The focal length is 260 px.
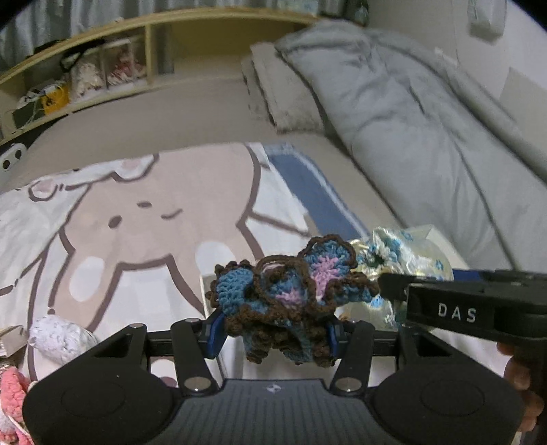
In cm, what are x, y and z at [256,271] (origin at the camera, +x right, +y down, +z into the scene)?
(-0.7, 1.0, 11.3)

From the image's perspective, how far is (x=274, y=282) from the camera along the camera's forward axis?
0.361ft

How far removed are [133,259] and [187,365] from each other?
9.94 inches

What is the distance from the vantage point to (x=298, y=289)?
10.8cm

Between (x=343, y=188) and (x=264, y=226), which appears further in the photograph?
(x=343, y=188)

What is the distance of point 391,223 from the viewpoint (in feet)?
1.294

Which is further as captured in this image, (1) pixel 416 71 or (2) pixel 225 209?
(1) pixel 416 71

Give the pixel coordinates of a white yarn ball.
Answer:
(58, 337)

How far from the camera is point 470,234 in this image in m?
0.297

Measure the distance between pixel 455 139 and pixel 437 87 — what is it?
0.216 meters

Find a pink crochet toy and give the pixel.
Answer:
(12, 390)

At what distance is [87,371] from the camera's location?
54 mm

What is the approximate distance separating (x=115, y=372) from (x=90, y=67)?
3.750 feet

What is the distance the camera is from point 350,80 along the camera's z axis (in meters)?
0.463

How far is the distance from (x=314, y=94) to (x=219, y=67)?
65.3cm

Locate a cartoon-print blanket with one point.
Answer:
(137,233)

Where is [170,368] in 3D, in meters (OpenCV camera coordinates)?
(-0.095, 0.111, 0.205)

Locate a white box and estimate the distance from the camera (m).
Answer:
(262, 372), 0.205 m

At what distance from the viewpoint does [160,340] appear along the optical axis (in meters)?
0.090

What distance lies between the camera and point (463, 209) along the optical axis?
0.308m
